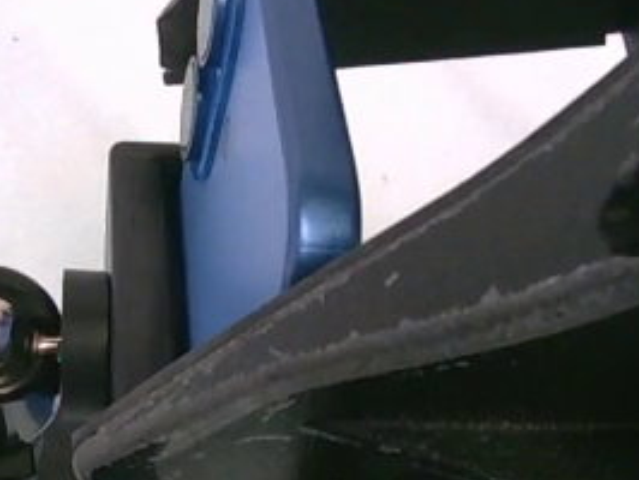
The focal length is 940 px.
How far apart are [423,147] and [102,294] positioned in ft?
0.978

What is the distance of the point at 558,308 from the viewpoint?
7.3 centimetres

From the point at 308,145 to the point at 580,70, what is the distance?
0.407 m

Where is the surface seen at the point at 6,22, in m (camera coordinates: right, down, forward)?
(-0.139, -0.096, 0.420)

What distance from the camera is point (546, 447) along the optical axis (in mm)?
94

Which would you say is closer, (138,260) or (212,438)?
(212,438)

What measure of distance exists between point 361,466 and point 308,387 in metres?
0.015

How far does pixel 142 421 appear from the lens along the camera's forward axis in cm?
10.2

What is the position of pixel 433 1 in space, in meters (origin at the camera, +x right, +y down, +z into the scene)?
(0.019, -0.039, 0.167)

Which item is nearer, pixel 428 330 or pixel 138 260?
pixel 428 330

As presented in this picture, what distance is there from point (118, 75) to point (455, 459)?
351 mm

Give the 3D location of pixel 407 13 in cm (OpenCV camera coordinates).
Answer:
(1.4, -3.8, 16.8)

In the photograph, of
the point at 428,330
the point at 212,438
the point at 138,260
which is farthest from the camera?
the point at 138,260

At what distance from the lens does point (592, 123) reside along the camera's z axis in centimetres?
7.1

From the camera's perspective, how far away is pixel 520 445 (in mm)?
94

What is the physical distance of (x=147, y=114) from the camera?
0.410 meters

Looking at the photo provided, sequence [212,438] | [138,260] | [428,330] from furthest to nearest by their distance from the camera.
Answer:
[138,260] → [212,438] → [428,330]

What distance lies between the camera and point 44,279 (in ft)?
1.164

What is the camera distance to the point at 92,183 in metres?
0.385

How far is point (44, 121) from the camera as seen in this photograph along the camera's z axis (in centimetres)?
39.5

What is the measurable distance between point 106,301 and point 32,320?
14mm

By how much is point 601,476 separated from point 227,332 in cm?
4.0
